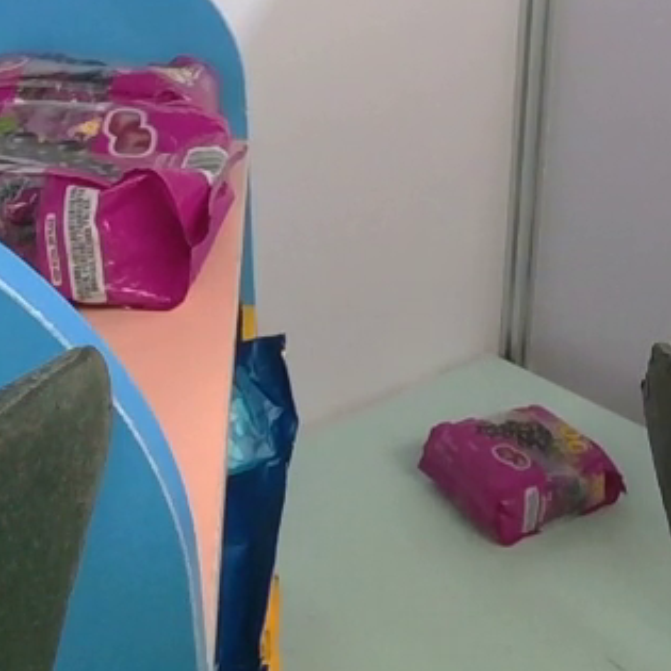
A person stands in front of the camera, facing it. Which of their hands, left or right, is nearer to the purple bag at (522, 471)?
left

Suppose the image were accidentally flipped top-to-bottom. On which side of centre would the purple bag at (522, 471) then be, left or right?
right

